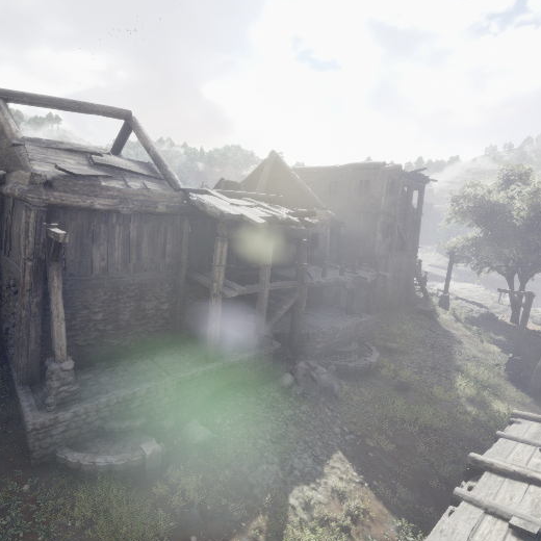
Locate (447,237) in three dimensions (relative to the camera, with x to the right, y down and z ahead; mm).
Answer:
(34898, -6413, 68953)

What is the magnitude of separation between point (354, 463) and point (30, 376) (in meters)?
10.2

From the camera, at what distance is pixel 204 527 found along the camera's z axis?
7515 mm

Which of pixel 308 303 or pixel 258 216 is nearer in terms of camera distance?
pixel 258 216

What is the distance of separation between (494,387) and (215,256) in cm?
1576

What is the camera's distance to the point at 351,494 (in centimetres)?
946

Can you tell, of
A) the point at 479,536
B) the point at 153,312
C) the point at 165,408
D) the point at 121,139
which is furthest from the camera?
the point at 121,139

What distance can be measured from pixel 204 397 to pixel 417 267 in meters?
22.4

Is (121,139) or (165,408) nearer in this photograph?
(165,408)

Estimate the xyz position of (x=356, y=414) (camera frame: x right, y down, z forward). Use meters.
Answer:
(3.20, 5.46, 12.70)

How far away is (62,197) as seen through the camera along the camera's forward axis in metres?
9.31

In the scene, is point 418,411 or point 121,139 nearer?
point 418,411

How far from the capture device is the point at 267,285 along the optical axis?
13090 mm

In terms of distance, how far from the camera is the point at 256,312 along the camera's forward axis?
1324 cm

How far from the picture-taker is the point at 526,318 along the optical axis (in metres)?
18.2

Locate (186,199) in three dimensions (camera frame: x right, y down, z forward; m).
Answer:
(-3.18, -2.67, 12.40)

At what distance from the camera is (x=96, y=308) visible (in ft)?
34.6

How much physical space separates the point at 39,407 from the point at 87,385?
141 cm

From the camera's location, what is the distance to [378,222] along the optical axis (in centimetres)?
2195

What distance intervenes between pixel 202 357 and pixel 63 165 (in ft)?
25.3

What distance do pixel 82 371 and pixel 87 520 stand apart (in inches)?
178

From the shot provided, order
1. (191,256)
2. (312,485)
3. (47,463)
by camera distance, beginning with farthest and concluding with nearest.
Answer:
(191,256) > (312,485) > (47,463)

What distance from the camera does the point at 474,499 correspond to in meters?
7.36
